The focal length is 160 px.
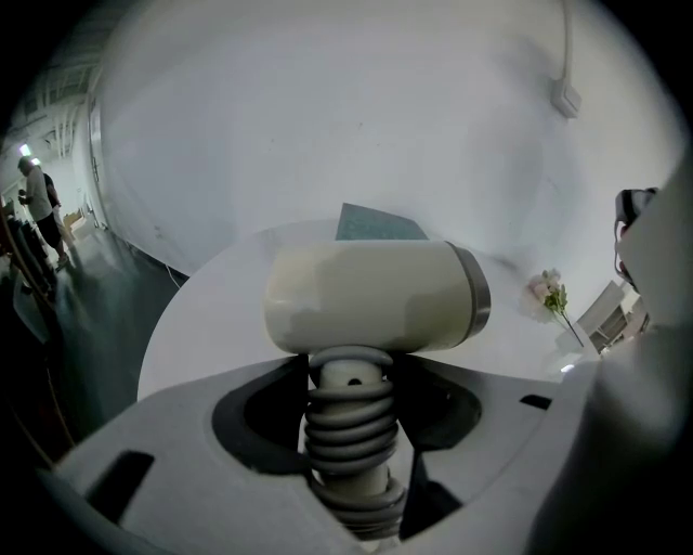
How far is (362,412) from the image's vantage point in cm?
6.3

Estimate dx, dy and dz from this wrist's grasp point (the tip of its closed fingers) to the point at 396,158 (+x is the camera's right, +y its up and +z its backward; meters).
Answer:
(0.121, 0.347, -0.243)

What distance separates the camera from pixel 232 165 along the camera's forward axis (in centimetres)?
43.3

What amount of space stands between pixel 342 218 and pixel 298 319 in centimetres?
23.0

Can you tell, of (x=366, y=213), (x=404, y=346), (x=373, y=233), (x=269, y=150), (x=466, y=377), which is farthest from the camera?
(x=269, y=150)

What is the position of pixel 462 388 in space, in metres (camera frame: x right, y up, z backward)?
(0.046, -0.045, -0.049)

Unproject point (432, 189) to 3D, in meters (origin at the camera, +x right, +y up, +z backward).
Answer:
(0.229, 0.227, -0.374)

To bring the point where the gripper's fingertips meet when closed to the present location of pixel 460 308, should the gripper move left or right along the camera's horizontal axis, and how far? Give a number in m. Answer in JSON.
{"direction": "right", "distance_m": 0.046}

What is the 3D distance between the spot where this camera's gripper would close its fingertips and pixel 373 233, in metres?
0.181

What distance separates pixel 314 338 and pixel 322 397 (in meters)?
0.030

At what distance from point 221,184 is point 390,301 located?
73.4 cm

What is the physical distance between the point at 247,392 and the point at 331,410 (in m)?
0.040

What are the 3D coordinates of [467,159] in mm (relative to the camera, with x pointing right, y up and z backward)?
(308, 292, -306)

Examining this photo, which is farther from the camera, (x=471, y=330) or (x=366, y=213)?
(x=366, y=213)

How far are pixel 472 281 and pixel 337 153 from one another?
1.493ft

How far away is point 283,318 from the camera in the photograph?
0.229 feet

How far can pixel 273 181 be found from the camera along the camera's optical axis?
45.1 centimetres

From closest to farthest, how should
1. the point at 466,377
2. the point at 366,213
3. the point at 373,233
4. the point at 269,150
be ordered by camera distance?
1. the point at 466,377
2. the point at 373,233
3. the point at 366,213
4. the point at 269,150

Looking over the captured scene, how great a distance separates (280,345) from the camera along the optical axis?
0.077 m

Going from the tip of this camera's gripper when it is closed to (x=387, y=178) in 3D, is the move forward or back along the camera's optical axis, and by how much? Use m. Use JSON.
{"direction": "forward", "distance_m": 0.277}

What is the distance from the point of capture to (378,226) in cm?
27.5

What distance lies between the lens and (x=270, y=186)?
0.464 m

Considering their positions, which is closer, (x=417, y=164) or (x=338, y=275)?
(x=338, y=275)

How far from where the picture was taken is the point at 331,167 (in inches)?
15.74

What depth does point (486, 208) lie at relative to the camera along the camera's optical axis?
359mm

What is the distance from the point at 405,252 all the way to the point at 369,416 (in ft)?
0.264

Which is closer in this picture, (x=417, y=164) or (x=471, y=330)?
(x=471, y=330)
